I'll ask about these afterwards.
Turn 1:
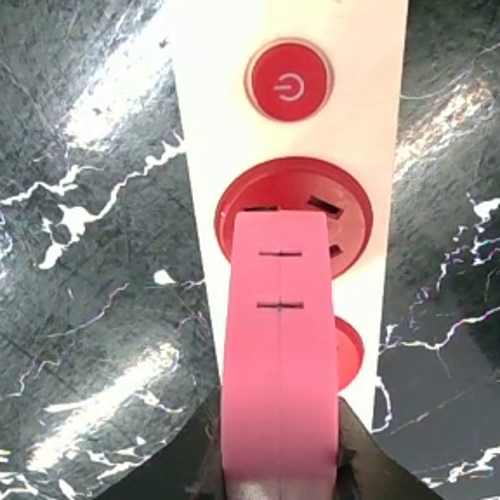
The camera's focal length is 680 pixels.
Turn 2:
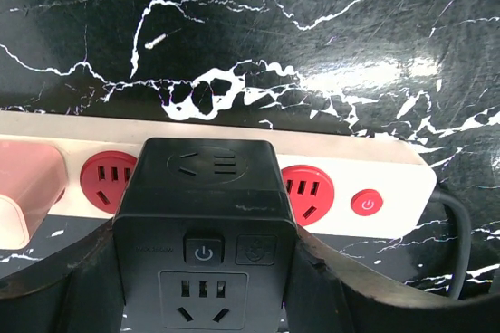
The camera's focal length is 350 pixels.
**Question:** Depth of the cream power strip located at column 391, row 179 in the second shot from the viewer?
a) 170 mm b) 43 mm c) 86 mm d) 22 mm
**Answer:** a) 170 mm

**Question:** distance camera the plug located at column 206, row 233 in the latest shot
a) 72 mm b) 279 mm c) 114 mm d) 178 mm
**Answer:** c) 114 mm

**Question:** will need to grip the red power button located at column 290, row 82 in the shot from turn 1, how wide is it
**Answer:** 16 mm

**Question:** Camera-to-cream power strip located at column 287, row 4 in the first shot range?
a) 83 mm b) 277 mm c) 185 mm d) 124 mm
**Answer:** d) 124 mm

